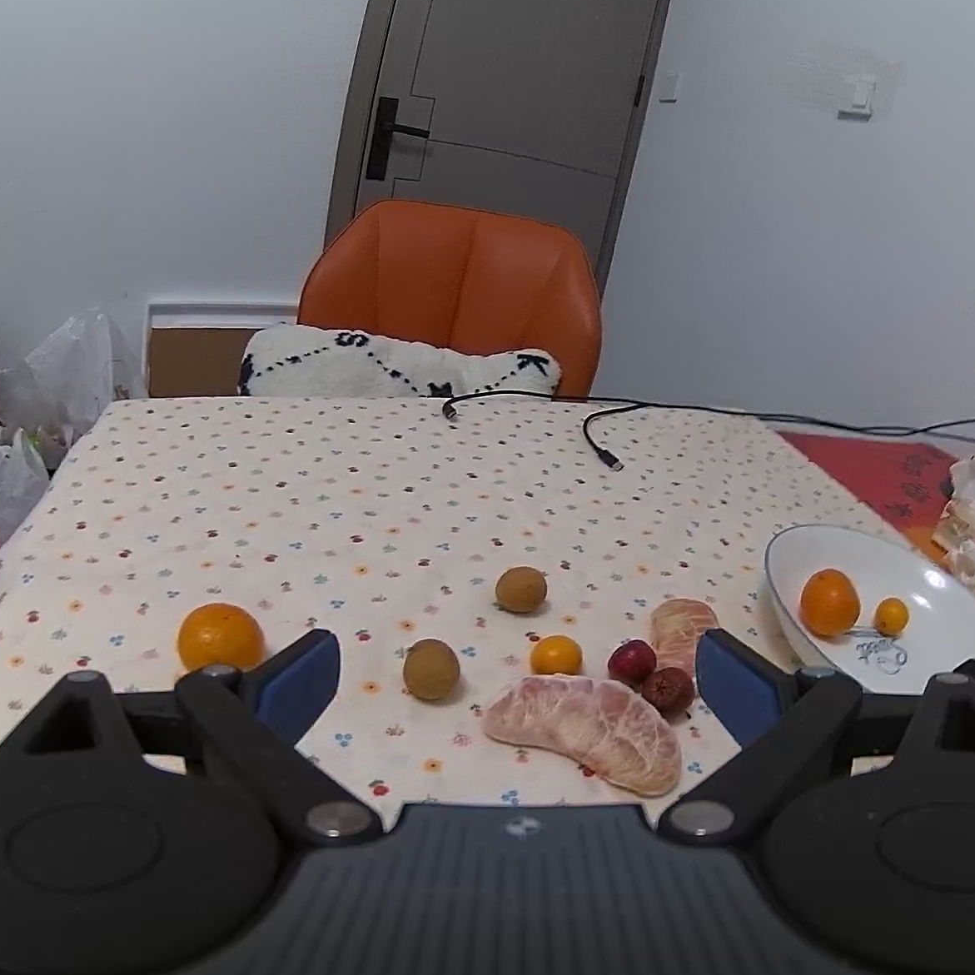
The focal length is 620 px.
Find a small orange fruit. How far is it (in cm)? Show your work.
Position in the image: (557, 655)
Endpoints: (529, 655), (583, 655)
Size in the image = 583 - 529 = 54 px
True size ≈ 2.6 cm
Distance = focal length × true size / size in the image = 620 × 2.6 / 54 = 29.9 cm
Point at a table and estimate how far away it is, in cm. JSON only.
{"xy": [211, 468], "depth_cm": 39.8}
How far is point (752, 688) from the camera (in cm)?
10.9
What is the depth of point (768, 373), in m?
1.305
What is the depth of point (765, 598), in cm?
39.4
